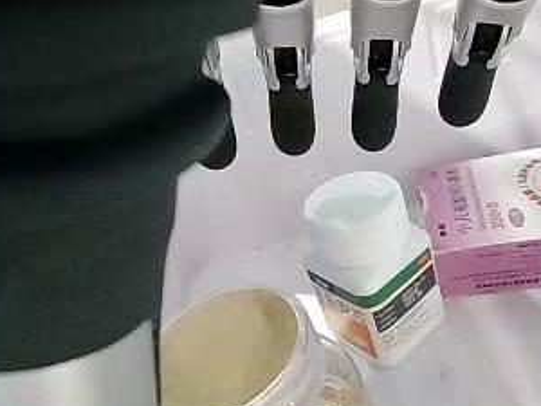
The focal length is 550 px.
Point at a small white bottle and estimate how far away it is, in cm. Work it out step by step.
Pixel: (372, 258)
Edge pixels: (316, 290), (430, 245)
Span in pixels = sqrt((430 - 316)^2 + (290 - 245)^2) = 123 px
Actual span ≈ 4.9 cm
Depth = focal length * actual span / span in pixels = 550 * 4.9 / 123 = 21.9 cm
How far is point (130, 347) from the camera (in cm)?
6.6
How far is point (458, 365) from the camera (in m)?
0.218
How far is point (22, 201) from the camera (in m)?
0.049
